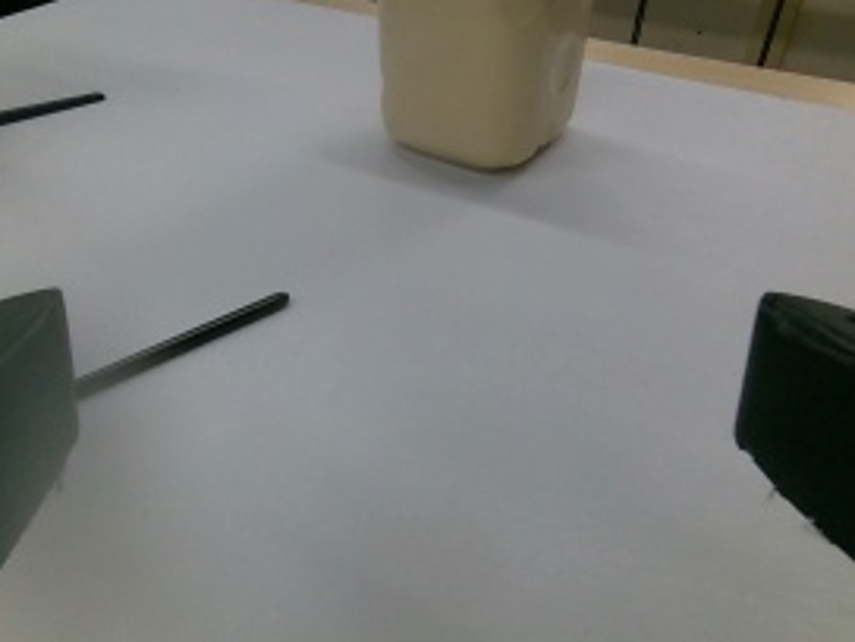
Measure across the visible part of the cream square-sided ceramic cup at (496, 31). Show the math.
True size ~ 9.7 cm
Opposite edges: (378, 31), (586, 31)
Apparent size = 586 - 378 = 208 px
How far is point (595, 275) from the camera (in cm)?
26.6
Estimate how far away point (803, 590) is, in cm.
16.4
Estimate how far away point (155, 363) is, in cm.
23.8
